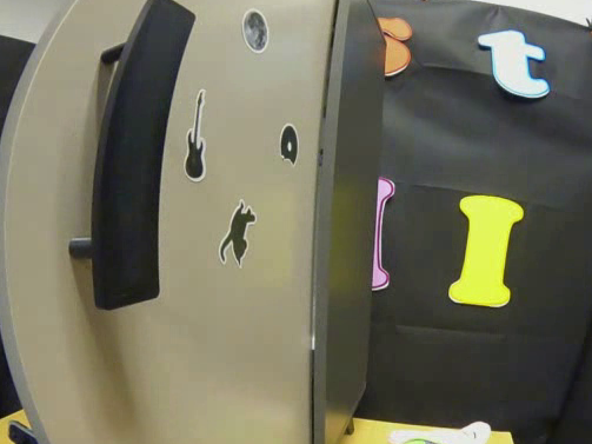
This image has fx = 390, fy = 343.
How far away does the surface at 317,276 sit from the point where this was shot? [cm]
43.1 cm

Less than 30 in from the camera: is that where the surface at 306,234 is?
yes

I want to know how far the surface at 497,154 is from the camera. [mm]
856 mm

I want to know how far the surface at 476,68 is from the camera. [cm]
88.4 cm

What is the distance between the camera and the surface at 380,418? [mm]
893 mm

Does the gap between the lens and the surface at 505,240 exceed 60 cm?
yes

